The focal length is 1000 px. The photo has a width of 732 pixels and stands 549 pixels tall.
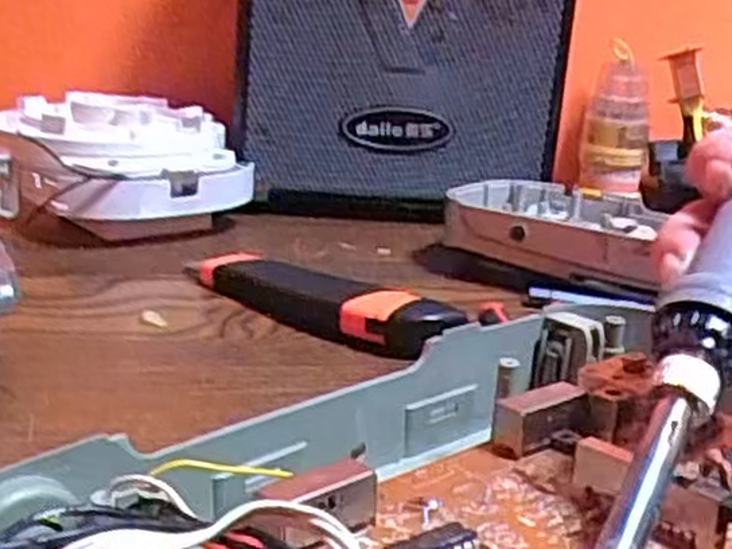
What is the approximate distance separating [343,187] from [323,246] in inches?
2.88

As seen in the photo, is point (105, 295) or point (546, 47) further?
point (546, 47)

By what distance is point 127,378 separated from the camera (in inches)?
15.39

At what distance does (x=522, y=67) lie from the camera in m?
0.69

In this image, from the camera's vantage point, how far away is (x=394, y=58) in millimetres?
633

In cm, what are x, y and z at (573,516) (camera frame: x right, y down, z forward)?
(4.3, 5.0, 20.4)

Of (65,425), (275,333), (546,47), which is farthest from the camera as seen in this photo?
(546,47)

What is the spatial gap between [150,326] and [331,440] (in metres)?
0.18

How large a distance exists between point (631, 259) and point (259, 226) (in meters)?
0.24

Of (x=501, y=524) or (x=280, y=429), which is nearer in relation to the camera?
(x=501, y=524)

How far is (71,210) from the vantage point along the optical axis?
1.765 ft

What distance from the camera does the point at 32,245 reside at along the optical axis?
54.2 cm

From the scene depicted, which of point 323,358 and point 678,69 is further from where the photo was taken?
point 678,69

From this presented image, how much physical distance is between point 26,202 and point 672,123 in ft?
1.48

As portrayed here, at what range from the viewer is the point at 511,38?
65.9cm

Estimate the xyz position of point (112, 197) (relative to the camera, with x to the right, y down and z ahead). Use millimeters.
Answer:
(-135, -41, 537)

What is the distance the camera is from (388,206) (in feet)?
2.14

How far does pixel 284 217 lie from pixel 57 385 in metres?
0.28

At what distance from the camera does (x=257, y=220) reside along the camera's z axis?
624mm

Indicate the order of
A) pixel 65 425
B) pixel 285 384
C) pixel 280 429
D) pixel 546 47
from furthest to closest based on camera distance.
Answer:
pixel 546 47
pixel 285 384
pixel 65 425
pixel 280 429

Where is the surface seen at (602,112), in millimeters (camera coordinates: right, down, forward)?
(172, -118, 720)

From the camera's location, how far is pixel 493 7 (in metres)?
0.62

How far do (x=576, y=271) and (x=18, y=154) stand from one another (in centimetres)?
31.0
